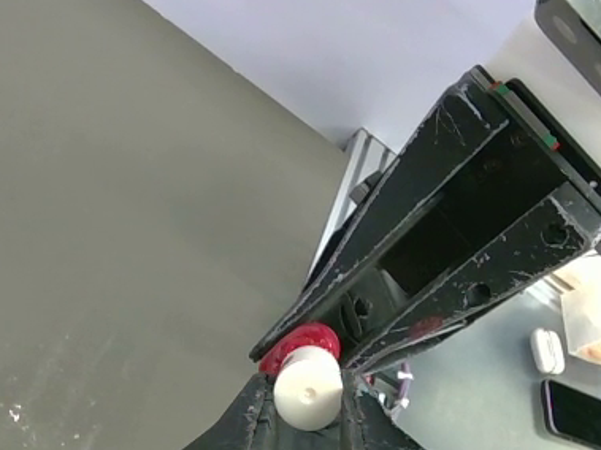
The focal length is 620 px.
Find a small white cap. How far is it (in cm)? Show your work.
Pixel: (308, 382)
Opposite edges: (273, 388), (341, 388)
Size in pixels = 341 - 273 = 68 px
Actual size ~ 1.5 cm
Distance = focal length * actual size / size in pixels = 620 * 1.5 / 68 = 13.7 cm
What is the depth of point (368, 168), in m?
0.79
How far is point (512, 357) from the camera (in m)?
0.80
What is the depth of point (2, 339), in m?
0.47
